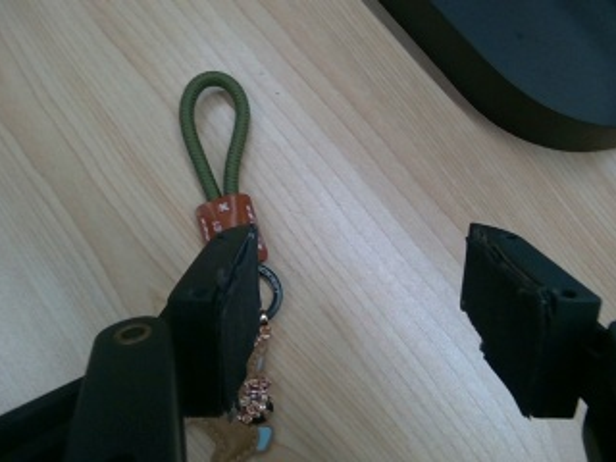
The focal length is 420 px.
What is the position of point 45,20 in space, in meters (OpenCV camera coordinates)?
(-0.136, -0.109, 0.221)

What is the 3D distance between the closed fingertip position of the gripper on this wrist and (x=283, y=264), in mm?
88

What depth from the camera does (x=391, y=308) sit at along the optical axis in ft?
0.63

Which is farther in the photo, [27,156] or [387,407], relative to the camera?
[27,156]

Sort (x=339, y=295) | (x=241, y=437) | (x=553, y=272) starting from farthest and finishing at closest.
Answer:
1. (x=339, y=295)
2. (x=241, y=437)
3. (x=553, y=272)

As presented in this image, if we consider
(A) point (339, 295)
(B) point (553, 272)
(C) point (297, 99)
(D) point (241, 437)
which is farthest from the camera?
(C) point (297, 99)

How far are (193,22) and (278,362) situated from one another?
0.588 ft

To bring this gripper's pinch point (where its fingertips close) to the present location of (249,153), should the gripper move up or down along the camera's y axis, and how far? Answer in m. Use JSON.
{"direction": "up", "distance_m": 0.045}

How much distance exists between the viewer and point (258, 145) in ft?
0.68

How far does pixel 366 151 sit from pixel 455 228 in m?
0.06

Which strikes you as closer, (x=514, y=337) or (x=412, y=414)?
(x=514, y=337)

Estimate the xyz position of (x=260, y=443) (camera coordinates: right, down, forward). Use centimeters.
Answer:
(-1.9, 8.9, 17.5)

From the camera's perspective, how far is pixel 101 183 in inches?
7.97

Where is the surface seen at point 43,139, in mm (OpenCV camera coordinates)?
(-128, -44, 207)

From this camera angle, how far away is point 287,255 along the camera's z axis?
0.645 ft

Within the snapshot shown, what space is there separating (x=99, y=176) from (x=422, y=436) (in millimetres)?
191

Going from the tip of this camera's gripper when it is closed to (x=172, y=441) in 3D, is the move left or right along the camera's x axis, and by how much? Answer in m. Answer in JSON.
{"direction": "left", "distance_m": 0.030}

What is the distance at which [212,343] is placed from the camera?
72 mm

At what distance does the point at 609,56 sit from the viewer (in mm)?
223

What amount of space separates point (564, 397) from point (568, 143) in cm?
17.6

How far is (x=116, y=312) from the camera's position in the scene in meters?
0.19

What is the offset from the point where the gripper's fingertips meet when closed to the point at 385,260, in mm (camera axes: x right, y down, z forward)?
(23, 8, 85)

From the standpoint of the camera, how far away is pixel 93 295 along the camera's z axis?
0.19 meters

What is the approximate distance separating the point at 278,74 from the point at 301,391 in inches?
6.14

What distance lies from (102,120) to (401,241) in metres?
0.16

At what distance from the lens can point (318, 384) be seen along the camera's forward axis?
0.18m

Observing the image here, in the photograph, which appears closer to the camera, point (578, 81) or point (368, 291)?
point (368, 291)
